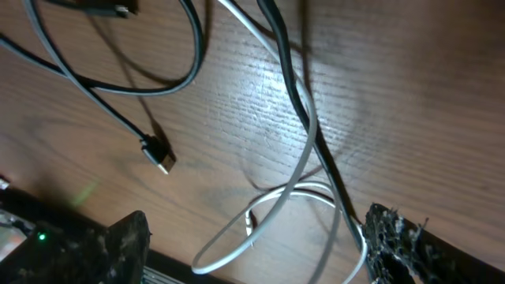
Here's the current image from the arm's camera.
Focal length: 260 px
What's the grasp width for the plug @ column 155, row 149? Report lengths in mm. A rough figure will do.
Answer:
17 millimetres
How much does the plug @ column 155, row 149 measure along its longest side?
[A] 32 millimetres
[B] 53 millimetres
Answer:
A
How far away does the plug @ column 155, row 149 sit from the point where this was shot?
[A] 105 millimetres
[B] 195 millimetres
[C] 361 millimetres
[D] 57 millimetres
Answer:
B
